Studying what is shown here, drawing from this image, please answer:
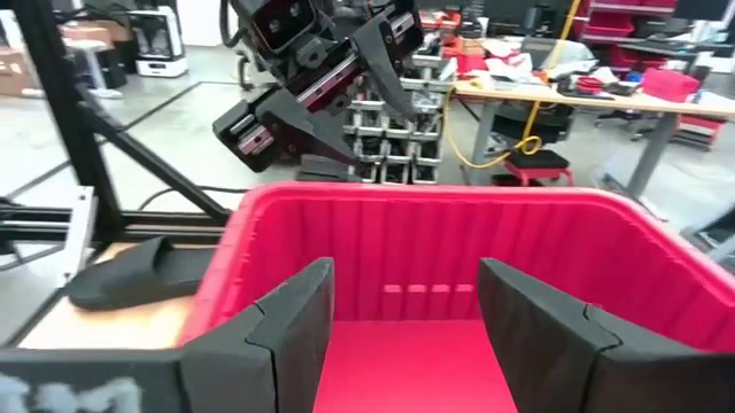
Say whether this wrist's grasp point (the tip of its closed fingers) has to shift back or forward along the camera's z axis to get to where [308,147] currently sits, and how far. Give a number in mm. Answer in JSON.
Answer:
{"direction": "forward", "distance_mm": 167}

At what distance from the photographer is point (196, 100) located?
3.871m

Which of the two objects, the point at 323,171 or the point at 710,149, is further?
the point at 710,149

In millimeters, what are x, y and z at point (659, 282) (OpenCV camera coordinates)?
(280, 72, 355)

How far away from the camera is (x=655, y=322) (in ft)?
1.176

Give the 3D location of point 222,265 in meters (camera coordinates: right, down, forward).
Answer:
(-0.113, 0.045, 0.288)

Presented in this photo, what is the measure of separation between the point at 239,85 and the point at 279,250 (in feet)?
14.380

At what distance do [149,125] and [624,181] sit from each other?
384.8 cm

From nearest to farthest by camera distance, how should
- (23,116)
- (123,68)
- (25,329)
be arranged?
(25,329) < (23,116) < (123,68)

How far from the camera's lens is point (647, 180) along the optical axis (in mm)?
2492

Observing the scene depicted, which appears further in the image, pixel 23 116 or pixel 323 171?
pixel 23 116

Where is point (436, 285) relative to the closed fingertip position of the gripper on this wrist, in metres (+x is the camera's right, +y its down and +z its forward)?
(0.076, 0.079, 0.364)

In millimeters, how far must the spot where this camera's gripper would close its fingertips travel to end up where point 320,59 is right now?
221

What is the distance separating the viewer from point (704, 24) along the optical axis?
3402 mm

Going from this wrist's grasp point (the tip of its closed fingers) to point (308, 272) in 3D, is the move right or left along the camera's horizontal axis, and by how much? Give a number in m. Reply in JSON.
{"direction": "left", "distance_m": 0.026}

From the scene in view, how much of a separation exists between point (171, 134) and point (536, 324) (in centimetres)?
350.8

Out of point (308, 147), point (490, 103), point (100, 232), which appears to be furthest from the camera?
point (490, 103)

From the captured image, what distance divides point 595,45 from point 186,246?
4.384m

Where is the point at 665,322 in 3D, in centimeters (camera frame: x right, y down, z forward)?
(27.9, 10.8, 34.7)

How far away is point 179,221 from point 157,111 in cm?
348.4

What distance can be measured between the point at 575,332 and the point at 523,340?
0.019 metres

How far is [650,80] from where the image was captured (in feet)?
7.156

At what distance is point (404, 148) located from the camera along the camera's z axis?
223.1 cm

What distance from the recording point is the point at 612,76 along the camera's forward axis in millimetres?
2215

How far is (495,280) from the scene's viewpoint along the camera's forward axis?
0.304ft

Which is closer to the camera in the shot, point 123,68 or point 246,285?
point 246,285

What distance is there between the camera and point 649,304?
0.366 meters
